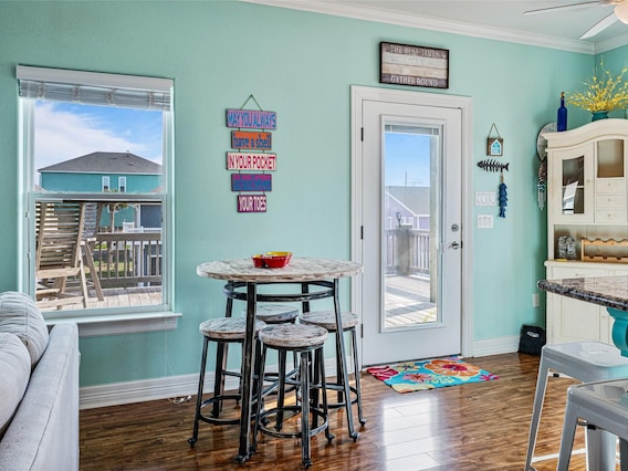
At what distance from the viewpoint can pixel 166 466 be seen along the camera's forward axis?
237 cm

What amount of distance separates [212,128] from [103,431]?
1.93m

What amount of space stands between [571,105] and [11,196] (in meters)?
4.40

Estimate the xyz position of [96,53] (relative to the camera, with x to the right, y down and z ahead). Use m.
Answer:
(-1.33, -1.11, 3.12)

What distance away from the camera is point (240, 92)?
3.44m

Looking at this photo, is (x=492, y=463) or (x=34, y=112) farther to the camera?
(x=34, y=112)

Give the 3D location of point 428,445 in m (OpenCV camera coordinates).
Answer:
(0.58, 1.06, 2.56)

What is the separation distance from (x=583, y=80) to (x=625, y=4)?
240cm

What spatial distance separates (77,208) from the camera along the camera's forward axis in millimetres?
3178

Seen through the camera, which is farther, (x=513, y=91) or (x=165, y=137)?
(x=513, y=91)

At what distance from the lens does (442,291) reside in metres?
4.06

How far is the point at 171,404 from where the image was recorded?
3176 millimetres

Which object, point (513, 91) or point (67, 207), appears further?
point (513, 91)

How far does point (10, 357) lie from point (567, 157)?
13.3 feet

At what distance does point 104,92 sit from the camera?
123 inches

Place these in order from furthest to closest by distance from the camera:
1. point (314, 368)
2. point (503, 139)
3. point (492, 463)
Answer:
point (503, 139), point (314, 368), point (492, 463)

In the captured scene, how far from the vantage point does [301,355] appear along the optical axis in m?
2.36

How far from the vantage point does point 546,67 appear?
436 cm

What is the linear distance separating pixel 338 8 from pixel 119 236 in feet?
7.24

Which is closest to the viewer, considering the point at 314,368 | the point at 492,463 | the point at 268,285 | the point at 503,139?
the point at 492,463

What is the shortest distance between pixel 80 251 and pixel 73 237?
0.32ft

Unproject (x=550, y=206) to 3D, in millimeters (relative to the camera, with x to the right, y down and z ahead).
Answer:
(1984, -246, 4208)

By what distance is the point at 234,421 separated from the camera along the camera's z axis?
261 cm
